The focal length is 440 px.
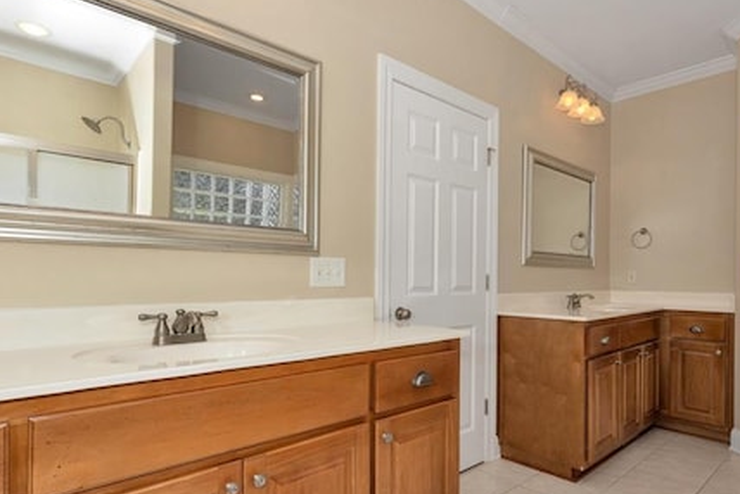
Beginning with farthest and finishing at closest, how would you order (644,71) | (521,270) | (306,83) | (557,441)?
1. (644,71)
2. (521,270)
3. (557,441)
4. (306,83)

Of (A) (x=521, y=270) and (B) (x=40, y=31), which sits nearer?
(B) (x=40, y=31)

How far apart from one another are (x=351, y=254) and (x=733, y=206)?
286 centimetres

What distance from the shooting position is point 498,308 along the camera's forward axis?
103 inches

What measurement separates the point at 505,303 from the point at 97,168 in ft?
7.02

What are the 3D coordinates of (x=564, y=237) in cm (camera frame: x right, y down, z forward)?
(143, -6, 318)

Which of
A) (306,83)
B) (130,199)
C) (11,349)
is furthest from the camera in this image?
(306,83)

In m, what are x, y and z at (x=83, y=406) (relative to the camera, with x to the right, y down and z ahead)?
(-0.53, 0.30, 0.84)

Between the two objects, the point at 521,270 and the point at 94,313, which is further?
the point at 521,270

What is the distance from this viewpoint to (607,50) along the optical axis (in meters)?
3.16

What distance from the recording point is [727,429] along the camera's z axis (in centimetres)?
265

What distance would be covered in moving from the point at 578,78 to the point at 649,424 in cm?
256

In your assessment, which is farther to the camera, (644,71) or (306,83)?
(644,71)

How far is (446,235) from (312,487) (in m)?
1.52

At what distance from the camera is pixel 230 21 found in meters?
1.71

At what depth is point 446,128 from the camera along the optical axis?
240 centimetres

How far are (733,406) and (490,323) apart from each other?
172 cm

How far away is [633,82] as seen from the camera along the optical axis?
11.7 feet

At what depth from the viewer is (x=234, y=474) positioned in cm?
100

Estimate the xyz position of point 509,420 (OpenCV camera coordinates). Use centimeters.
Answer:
(83, 104, 250)

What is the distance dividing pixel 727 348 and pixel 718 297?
1.59 feet

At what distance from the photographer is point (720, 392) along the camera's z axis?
2.69 m

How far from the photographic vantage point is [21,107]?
4.35 feet
